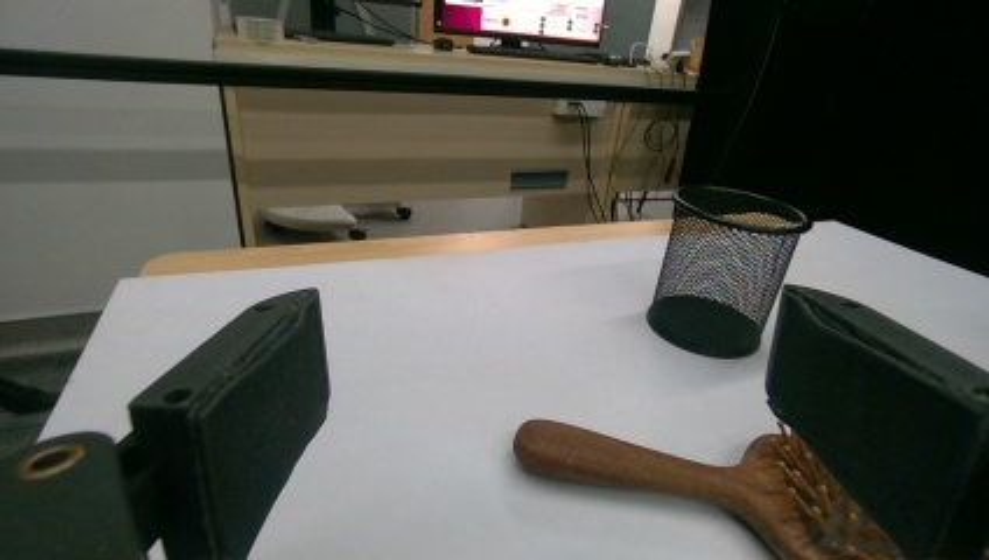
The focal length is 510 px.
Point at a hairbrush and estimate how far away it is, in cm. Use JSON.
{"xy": [864, 488], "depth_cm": 7.3}
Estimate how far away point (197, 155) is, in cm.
121.0
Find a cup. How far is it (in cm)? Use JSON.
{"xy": [735, 232], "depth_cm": 31.0}
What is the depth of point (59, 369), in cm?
118.9
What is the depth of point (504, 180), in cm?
161.5
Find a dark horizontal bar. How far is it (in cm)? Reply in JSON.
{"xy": [204, 73], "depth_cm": 91.0}
